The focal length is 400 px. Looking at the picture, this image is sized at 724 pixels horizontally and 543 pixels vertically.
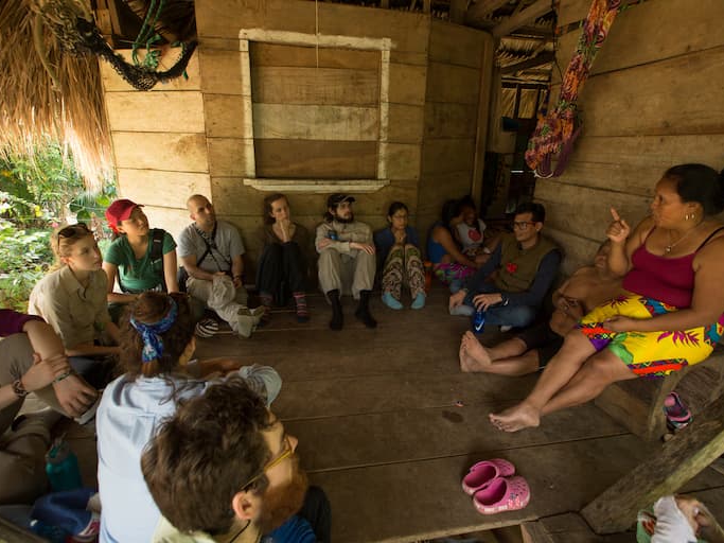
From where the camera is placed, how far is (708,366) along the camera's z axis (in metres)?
1.95

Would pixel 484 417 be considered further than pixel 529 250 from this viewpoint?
No

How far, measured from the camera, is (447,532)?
1.57 meters

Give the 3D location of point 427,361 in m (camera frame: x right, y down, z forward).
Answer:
(0.46, 0.62, 2.75)

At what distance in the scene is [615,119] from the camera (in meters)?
2.52

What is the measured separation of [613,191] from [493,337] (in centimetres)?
130

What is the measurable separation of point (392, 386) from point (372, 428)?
40 cm

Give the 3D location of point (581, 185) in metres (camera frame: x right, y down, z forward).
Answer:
(1.57, -0.62, 2.83)

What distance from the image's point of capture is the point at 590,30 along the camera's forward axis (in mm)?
2373

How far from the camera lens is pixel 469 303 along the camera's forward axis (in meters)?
3.41

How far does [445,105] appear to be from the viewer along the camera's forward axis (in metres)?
4.08

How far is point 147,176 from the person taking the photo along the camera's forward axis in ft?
12.5

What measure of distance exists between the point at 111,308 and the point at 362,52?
300 cm

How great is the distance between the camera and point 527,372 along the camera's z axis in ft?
8.45

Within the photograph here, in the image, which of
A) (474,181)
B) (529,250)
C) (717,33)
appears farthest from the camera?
(474,181)

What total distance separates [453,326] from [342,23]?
2815 mm

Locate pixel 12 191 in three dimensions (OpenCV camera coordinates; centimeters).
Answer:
(-531, -122, 609)

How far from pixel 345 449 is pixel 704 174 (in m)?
2.08

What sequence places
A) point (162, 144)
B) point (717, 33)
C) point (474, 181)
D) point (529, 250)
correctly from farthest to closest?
point (474, 181) → point (162, 144) → point (529, 250) → point (717, 33)

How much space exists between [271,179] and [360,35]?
5.01ft

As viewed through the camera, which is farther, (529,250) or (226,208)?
(226,208)

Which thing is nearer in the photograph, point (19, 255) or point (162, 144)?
point (162, 144)

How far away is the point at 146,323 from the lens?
1.34 metres
